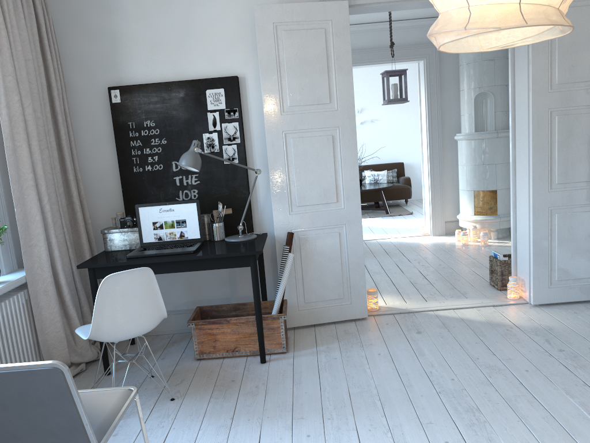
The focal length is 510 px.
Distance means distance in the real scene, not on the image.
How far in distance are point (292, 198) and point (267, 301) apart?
30.5 inches

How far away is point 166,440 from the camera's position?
8.30ft

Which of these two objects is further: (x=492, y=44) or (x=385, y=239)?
(x=385, y=239)

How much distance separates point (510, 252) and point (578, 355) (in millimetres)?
2782

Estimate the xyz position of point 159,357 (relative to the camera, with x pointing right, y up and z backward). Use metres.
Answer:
(-0.95, -0.89, -3.59)

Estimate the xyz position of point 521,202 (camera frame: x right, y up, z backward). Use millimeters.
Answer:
(1781, 221, -4012)

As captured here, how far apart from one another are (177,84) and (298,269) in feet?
5.29

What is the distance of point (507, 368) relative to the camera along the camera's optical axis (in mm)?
2994

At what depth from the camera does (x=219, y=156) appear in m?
3.78

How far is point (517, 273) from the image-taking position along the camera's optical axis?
4.27 metres

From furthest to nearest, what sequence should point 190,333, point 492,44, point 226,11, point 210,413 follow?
point 190,333 → point 226,11 → point 210,413 → point 492,44

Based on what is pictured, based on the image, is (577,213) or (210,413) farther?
(577,213)

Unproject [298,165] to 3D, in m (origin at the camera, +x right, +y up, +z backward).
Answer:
(0.02, 0.48, -3.71)

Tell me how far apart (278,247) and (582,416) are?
2143 millimetres

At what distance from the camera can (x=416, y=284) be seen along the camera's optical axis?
190 inches

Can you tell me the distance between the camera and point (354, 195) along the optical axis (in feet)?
12.5

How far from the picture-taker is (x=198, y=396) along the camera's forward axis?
2.96m

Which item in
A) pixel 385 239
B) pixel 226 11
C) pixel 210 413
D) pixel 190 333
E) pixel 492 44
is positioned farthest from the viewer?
pixel 385 239

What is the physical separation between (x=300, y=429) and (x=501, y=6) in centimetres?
209

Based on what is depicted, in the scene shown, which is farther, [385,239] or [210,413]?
[385,239]

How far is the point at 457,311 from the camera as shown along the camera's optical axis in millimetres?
3989

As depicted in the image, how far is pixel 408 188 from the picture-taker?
32.7ft

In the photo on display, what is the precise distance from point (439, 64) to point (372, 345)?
452cm
